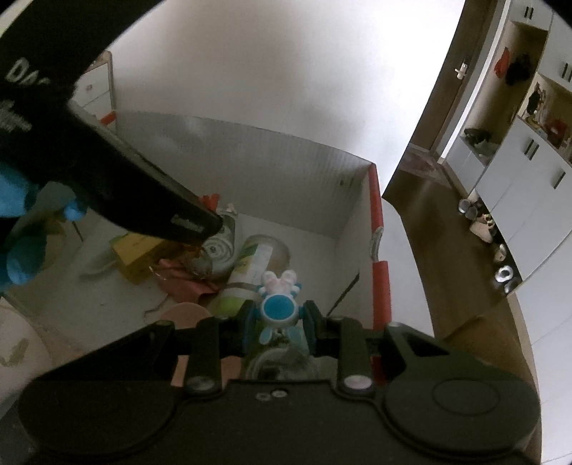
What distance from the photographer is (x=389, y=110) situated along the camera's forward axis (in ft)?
2.849

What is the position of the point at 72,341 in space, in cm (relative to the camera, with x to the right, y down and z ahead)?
(-18.3, 8.6, 17.1)

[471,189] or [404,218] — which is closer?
[404,218]

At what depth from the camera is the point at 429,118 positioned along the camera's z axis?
2174mm

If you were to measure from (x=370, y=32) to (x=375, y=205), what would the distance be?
85.7 centimetres

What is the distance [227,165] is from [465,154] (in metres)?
2.590

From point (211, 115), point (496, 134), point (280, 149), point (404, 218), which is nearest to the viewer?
point (280, 149)

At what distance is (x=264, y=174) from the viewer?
10.23 inches

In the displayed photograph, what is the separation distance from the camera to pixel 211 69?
817 millimetres

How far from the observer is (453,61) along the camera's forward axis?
5.422 ft

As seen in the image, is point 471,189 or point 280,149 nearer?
point 280,149

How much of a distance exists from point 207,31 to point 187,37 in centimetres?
8.0

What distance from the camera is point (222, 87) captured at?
87.1cm

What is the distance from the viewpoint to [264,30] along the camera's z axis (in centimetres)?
69.7

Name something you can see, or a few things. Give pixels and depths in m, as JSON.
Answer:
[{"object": "jar", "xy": [250, 265], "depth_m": 0.209}, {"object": "yellow cardboard carton", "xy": [137, 254], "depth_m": 0.206}, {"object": "crumpled pink cloth", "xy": [182, 283], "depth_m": 0.208}]

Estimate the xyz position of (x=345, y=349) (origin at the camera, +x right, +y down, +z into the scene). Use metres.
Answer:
(0.020, 0.032, 0.075)

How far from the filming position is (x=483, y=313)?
121.2cm

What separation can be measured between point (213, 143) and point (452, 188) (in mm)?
2535
